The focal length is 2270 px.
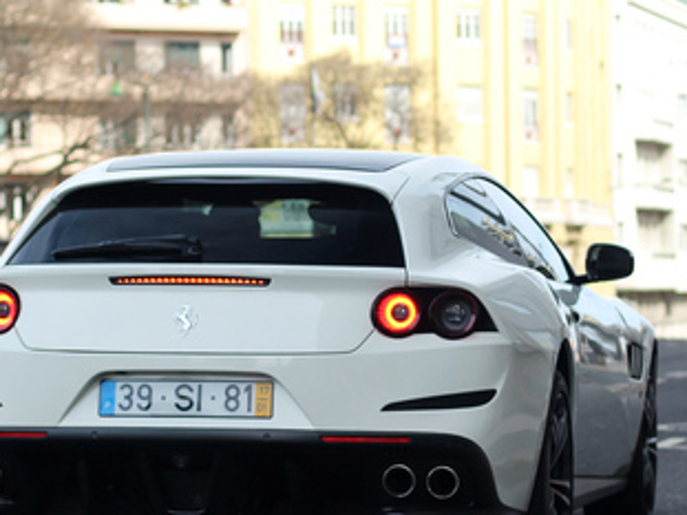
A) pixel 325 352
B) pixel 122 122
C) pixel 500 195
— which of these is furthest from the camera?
pixel 122 122

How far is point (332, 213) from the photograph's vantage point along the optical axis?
7.20 m

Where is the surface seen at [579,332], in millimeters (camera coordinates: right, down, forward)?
(860, 273, 8262)

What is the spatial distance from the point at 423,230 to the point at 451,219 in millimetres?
315

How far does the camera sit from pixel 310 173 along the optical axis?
728 centimetres

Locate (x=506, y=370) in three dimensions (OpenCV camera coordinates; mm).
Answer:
(503, 346, 6981)

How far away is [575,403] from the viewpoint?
7941 millimetres

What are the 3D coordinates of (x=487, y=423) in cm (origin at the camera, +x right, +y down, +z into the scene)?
(44, 50, 689)

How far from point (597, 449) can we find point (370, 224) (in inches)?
73.7

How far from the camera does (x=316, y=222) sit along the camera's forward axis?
23.5 ft

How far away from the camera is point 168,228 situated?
7191 mm

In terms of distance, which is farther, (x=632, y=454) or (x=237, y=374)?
(x=632, y=454)

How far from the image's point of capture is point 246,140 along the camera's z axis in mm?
80143

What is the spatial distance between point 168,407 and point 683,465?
7154mm

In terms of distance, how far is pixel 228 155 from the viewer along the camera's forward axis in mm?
7697

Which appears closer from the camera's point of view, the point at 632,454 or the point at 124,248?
the point at 124,248

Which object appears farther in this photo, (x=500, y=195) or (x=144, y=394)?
(x=500, y=195)

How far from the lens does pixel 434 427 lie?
6830 mm

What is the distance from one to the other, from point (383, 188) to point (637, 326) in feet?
9.36

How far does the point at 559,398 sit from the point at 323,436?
1.19m

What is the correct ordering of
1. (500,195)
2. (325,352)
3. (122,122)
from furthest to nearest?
(122,122), (500,195), (325,352)

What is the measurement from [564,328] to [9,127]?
65.6m

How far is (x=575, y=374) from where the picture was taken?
26.1ft
